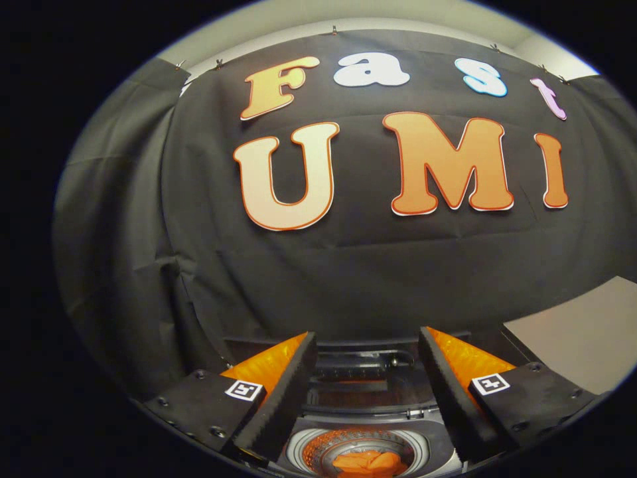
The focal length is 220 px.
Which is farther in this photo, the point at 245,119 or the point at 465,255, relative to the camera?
the point at 245,119

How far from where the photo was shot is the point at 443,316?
0.549 m

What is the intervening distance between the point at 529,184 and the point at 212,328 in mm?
1249

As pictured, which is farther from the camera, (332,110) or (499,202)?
(332,110)

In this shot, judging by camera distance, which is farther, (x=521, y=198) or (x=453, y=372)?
(x=521, y=198)

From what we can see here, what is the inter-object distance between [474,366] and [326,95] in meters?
0.776

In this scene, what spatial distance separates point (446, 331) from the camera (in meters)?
0.551

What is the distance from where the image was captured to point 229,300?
0.739 metres

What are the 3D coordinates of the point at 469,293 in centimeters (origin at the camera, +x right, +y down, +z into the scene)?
(44.8, 19.1, 52.1)

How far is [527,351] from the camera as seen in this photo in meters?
0.134

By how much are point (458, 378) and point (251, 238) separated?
0.685 m

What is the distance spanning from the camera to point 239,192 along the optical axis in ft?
2.222

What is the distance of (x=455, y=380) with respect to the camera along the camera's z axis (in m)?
0.062

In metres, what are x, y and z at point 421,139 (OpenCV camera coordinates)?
(0.268, -0.326, 0.495)

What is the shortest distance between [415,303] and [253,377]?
59.6cm

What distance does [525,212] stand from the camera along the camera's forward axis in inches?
17.48

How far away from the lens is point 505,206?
1.509 ft

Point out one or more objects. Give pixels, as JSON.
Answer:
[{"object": "orange clothes", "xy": [367, 462]}, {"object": "washing machine", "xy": [360, 398]}, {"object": "lid", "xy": [360, 364]}]
